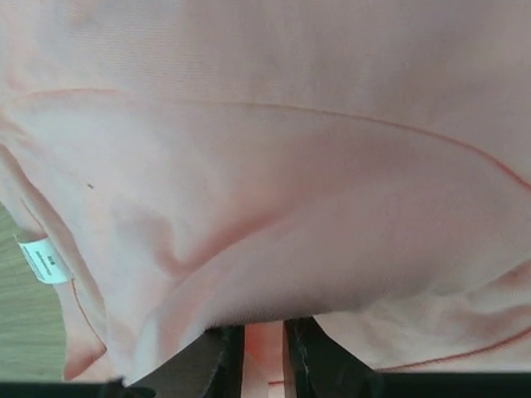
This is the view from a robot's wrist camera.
### Do we move right or left to line up with the small white tag at pixel <40, 252>?
[1] left [2] right
1

### If we only count the gripper's forward direction, how far is the pink cloth at pixel <402, 148> from the fingertips? [mm]
11 mm

### Determine if the end effector, advanced 40 mm along its pointing direction, would still be short of the small white tag at pixel <40, 252>.
[1] No [2] Yes
2

### Lateral shift needed to align the end effector with the pink cloth at pixel <402, 148>?
[1] right by 34 mm [2] left by 34 mm
1

